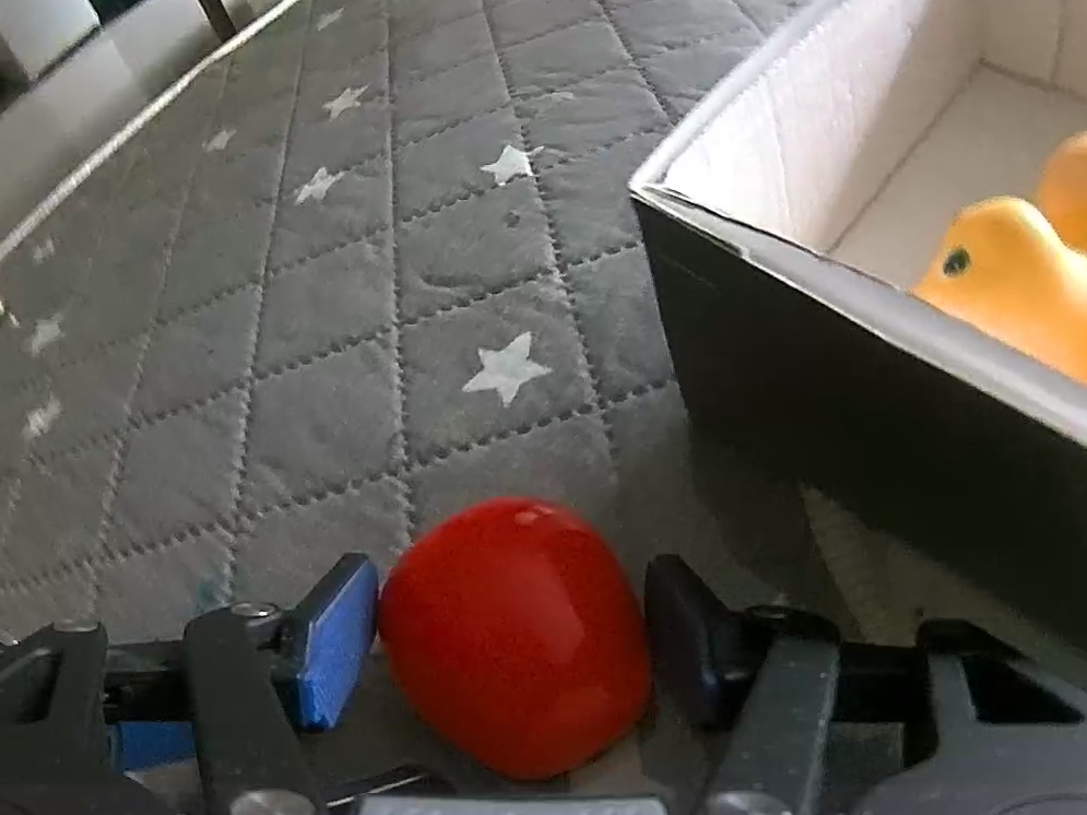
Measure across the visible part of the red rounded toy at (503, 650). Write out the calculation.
Physical span ≈ 4.6 cm
Edges: (415, 711), (624, 568)
Span in pixels = √((624 − 415)² + (711 − 568)²) = 253 px
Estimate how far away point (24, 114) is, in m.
3.227
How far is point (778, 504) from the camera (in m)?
0.175
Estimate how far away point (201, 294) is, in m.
0.305
